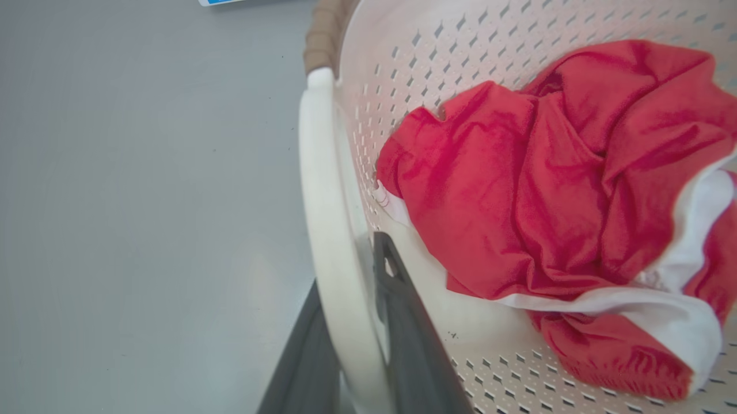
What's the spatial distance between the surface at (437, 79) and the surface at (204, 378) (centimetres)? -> 41.5 cm.
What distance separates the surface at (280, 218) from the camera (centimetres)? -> 36.9 cm.
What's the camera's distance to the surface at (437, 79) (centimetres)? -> 17.6 cm.
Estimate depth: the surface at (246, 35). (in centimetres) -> 40.0 cm.
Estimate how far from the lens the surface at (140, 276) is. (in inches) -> 13.7 in.
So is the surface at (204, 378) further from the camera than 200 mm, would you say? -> Yes.
